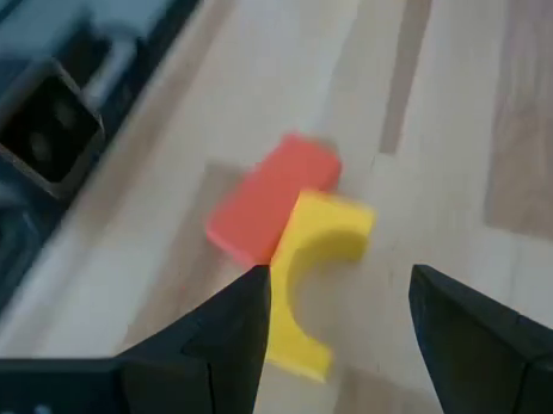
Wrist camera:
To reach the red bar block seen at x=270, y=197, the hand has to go left.
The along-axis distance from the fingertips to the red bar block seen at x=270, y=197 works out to 58 mm.
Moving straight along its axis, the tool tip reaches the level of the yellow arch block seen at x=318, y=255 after 45 mm.
